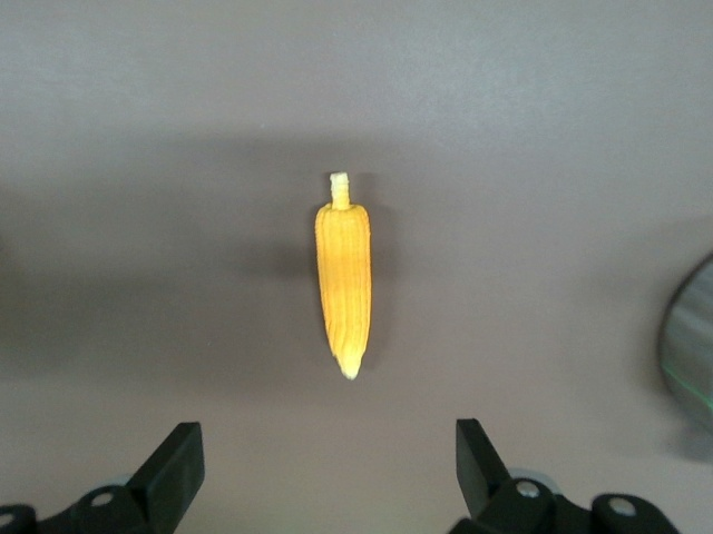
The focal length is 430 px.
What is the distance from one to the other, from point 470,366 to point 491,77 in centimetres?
28.1

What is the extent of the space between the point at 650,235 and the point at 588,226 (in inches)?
2.22

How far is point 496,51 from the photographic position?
35.5cm

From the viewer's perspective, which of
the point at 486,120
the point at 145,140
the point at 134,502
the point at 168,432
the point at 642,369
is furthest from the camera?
the point at 168,432

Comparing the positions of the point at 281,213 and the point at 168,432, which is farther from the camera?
the point at 168,432

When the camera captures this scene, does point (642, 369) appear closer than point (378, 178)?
No

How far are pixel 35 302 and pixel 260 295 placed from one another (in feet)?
0.85

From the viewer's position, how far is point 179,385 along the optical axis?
1.629 ft

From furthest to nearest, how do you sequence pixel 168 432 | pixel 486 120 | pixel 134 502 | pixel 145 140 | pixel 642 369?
pixel 168 432 → pixel 642 369 → pixel 145 140 → pixel 486 120 → pixel 134 502

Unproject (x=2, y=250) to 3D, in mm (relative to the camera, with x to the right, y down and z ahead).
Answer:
(-382, -19, 458)

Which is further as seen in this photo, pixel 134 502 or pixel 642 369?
pixel 642 369

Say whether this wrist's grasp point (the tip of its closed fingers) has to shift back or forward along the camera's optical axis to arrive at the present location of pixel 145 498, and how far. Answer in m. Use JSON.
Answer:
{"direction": "back", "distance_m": 0.052}

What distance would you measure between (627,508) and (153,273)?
1.490 feet

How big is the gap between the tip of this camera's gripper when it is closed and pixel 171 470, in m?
0.06

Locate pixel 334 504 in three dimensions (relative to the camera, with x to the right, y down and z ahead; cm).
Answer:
(-3.1, 29.7, 53.9)

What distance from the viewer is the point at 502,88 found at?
1.193 feet

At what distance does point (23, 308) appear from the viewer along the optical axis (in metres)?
0.48

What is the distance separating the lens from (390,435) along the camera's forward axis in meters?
0.49

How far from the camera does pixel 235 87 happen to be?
15.05 inches

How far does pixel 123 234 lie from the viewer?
1.442 ft

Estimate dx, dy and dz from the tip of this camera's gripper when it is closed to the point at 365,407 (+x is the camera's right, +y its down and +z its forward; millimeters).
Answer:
(18, 97, 321)

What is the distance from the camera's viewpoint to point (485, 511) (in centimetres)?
9.8

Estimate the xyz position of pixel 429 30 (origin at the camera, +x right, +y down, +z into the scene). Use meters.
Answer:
(0.058, -0.197, 0.354)

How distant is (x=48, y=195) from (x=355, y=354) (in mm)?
349

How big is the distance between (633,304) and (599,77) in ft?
0.70

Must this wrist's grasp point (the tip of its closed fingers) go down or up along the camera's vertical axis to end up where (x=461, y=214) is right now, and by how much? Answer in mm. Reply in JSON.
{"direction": "up", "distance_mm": 111}

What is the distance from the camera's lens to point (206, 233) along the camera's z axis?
16.98 inches
